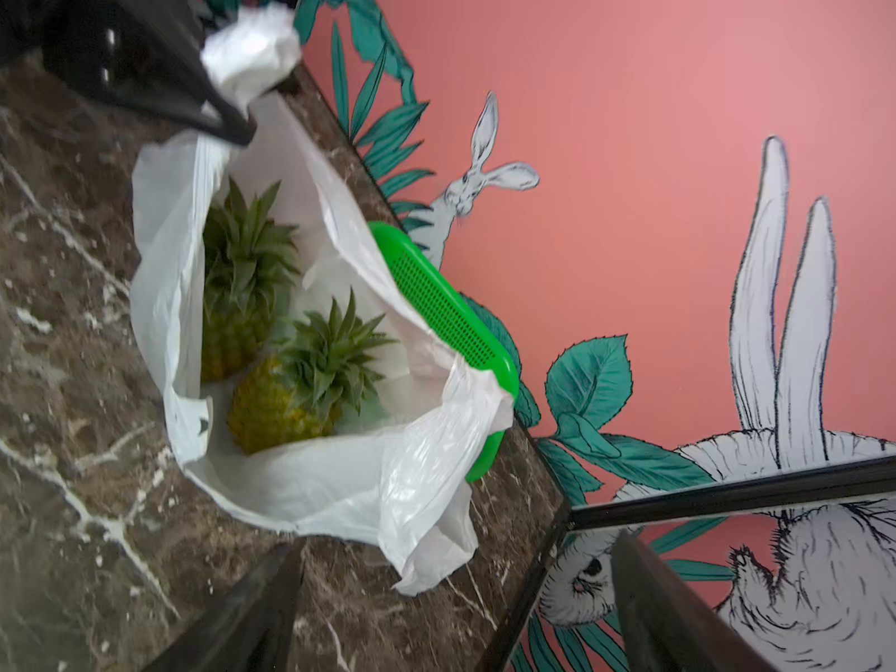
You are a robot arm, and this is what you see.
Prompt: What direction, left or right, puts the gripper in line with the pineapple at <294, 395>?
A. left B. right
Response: A

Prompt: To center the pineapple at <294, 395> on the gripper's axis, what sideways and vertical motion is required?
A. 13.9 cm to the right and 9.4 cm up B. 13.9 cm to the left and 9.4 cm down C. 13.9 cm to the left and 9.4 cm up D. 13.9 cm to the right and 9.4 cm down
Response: B

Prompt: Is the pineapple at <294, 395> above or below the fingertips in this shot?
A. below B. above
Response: B

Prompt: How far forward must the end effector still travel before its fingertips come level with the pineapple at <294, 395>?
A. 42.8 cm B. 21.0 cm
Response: B

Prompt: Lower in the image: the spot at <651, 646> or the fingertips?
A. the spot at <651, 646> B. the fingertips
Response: A

